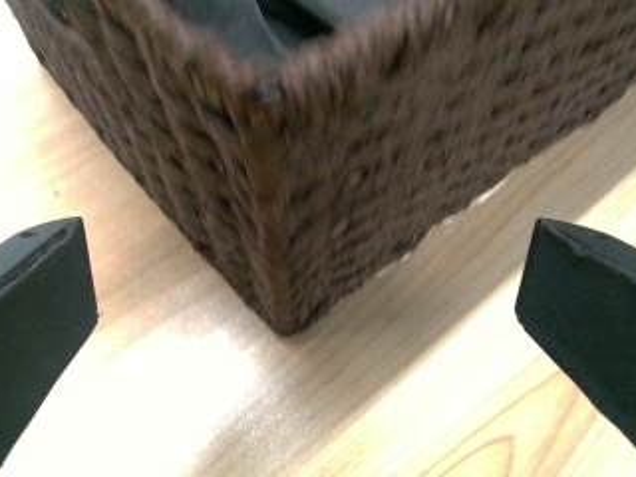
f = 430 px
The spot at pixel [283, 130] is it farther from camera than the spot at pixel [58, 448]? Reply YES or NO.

NO

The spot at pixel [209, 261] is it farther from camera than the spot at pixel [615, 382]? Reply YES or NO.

YES

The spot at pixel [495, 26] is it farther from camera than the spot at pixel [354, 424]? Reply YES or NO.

NO

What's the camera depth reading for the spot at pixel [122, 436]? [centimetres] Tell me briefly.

About 15.2 cm from the camera.

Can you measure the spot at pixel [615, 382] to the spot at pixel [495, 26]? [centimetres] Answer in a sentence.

They're about 7.8 cm apart.

